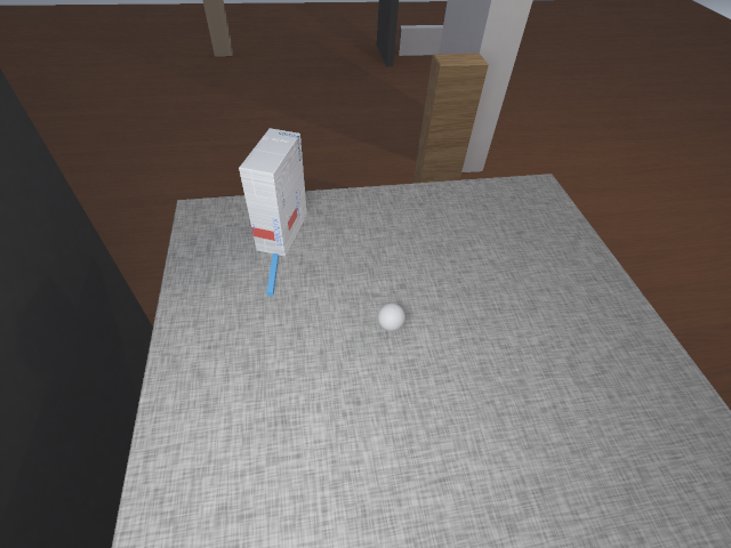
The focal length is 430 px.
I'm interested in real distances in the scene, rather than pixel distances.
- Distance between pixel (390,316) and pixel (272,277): 7.9 inches
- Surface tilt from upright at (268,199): 0°
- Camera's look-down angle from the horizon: 49°
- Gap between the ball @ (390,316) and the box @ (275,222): 7.7 inches
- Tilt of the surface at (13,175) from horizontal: 90°
